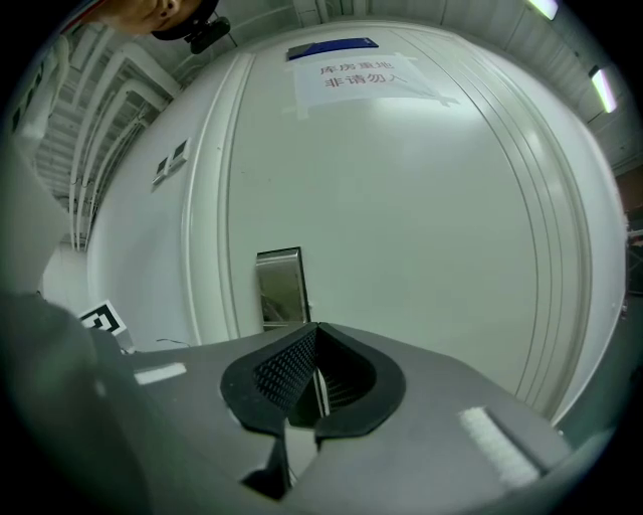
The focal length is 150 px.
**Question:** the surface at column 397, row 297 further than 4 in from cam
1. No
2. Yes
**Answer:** 2

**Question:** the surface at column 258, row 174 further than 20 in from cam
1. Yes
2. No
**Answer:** 2

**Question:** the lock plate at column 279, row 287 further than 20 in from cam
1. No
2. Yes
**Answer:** 1

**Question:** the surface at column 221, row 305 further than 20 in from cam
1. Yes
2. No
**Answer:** 2

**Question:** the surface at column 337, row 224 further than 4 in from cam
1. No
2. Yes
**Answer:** 2

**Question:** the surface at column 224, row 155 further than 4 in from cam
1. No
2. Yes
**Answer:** 2

